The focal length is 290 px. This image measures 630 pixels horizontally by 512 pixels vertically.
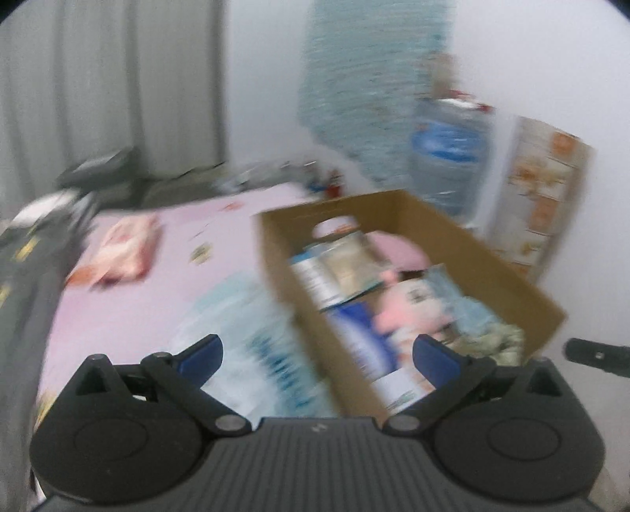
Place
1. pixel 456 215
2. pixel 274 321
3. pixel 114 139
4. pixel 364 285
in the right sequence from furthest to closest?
1. pixel 114 139
2. pixel 456 215
3. pixel 364 285
4. pixel 274 321

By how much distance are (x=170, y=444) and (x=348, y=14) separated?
1798 mm

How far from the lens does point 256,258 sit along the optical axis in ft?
1.72

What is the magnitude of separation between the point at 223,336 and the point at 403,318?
198mm

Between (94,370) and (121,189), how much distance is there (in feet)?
6.27

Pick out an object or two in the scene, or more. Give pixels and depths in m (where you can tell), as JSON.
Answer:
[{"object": "pink plush toy", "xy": [405, 303], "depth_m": 0.335}, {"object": "large water bottle", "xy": [449, 149]}, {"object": "pink bed sheet", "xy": [130, 315], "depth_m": 0.389}, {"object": "pink packet", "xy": [126, 247], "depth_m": 0.448}, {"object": "brown cardboard box", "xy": [508, 275], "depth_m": 0.328}]

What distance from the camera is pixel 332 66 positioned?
4.692 ft

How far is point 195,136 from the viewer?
6.787 feet

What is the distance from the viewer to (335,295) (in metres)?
0.42

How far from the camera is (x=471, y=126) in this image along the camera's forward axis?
25.75 inches

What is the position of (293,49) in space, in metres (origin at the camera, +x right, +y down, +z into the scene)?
(-0.159, -1.504, 1.625)

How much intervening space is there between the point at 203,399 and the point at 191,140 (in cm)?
247.2

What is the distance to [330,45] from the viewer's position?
4.512 ft

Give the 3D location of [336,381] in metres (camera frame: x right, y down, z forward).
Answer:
(0.018, 0.105, 0.258)

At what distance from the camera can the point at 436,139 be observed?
718 mm

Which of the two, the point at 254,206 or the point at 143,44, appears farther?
the point at 143,44

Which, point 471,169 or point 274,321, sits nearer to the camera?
point 274,321

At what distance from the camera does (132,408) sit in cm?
5.6
